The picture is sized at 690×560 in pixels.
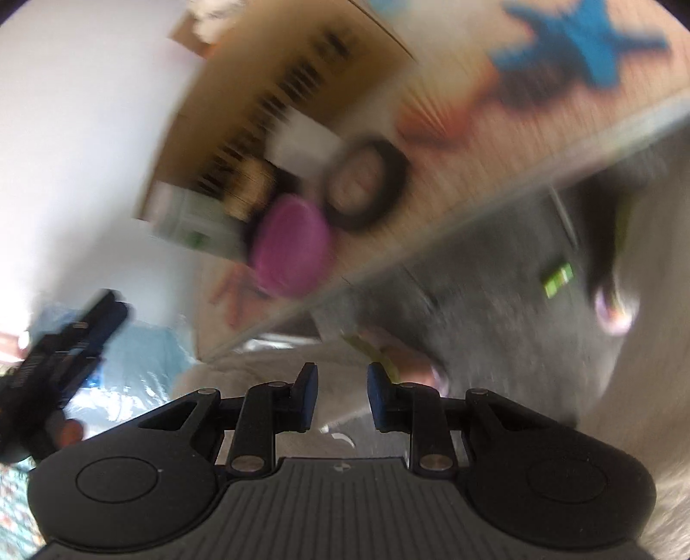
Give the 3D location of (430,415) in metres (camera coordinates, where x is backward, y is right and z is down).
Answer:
(-0.076, 0.022, 0.031)

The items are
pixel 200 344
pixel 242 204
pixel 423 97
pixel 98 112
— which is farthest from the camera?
pixel 98 112

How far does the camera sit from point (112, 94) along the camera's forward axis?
0.78 metres

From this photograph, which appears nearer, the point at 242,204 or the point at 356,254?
the point at 356,254

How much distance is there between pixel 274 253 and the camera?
0.772ft

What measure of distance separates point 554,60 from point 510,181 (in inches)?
3.79

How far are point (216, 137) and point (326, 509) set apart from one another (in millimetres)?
275

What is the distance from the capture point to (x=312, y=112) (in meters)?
0.23

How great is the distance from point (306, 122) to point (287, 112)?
0.088 feet

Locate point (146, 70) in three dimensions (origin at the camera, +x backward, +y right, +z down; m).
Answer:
(-0.898, -0.808, -0.921)

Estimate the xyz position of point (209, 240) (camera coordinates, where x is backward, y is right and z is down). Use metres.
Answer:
(-0.271, -0.120, -0.048)

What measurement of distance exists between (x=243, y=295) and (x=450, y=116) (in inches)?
9.81

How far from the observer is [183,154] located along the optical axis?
0.24 m

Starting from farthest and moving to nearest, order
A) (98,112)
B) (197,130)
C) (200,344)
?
(98,112)
(200,344)
(197,130)

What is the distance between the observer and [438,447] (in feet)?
0.20

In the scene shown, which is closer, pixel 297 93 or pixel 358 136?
pixel 297 93

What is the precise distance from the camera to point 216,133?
231mm

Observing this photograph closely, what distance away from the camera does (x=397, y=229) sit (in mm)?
187

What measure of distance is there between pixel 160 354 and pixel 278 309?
45.2cm

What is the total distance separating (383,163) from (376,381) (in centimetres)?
14.4

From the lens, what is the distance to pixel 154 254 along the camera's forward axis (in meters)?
0.84

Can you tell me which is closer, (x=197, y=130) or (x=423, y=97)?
(x=423, y=97)

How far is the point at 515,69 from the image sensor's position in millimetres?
143
